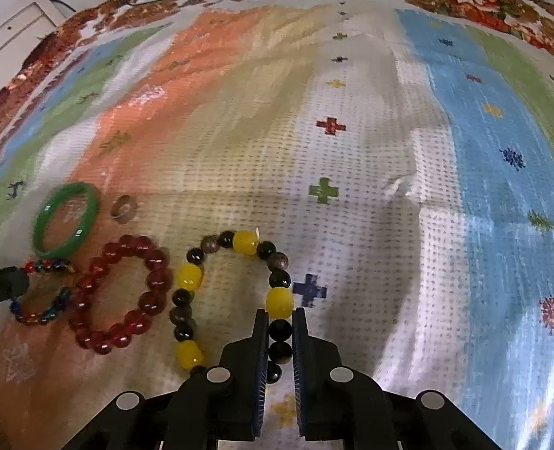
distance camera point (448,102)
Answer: 19.3 cm
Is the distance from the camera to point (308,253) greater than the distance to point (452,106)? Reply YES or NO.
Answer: NO
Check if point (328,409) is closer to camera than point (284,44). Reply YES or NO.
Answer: YES
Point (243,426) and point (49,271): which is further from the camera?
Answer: Point (49,271)
